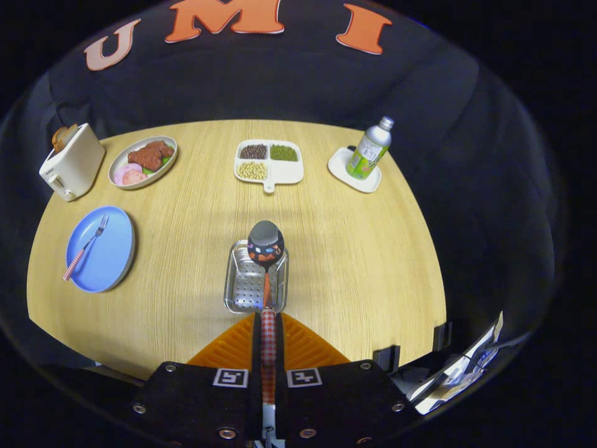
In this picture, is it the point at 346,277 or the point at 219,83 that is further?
the point at 219,83

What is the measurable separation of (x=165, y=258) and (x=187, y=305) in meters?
0.104

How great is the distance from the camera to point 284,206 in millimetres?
388

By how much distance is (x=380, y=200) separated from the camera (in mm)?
445

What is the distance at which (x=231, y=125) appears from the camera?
51.7cm

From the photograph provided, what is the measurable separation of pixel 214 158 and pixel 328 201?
285mm

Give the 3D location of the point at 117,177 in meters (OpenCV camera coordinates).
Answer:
(-0.429, -0.139, 0.334)

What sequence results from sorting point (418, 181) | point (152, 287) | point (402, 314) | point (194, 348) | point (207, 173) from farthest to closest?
1. point (418, 181)
2. point (207, 173)
3. point (402, 314)
4. point (152, 287)
5. point (194, 348)

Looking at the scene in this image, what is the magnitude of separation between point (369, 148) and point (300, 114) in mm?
384

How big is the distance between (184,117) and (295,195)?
57.2 cm

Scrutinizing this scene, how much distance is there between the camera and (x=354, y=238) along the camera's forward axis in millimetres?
378

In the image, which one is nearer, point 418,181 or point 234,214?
point 234,214

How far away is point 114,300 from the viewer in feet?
0.741

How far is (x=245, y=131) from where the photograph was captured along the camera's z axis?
50.5 cm

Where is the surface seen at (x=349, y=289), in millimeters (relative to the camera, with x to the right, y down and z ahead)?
(90, 126, 323)

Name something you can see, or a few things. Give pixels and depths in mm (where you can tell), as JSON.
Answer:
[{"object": "table", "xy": [363, 249], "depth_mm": 369}, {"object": "holder", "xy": [246, 289]}, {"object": "small white saucer", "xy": [340, 172], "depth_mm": 454}, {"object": "spoon", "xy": [265, 246]}]

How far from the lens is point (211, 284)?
0.943 feet

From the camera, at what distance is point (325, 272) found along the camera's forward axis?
332 millimetres
